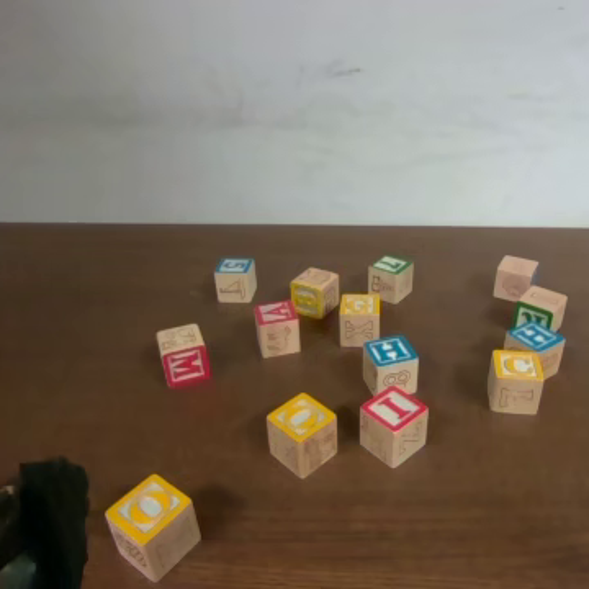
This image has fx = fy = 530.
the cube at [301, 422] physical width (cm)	4
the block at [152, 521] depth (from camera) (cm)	25
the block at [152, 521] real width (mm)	41
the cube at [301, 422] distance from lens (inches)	12
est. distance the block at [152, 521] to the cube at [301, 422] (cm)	9
